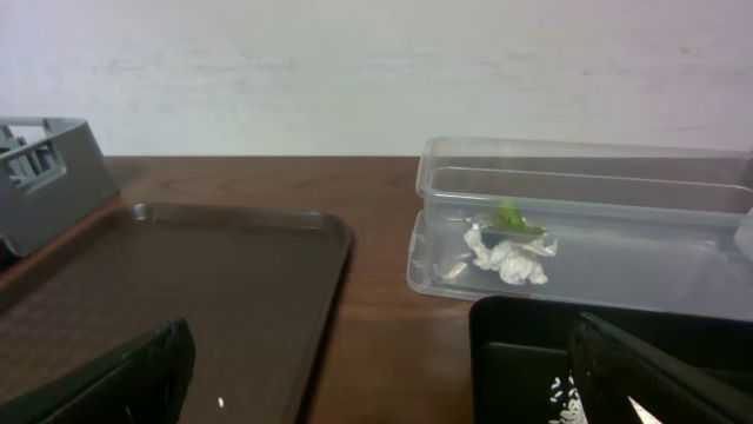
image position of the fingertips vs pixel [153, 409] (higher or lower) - Higher.
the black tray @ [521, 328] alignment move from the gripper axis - Right 11cm, down 13cm.
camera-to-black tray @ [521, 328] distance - 29cm.
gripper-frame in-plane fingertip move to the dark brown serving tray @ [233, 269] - Left 14cm, down 14cm.
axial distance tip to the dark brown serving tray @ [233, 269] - 24cm.
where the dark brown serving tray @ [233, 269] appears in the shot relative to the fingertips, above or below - Above.
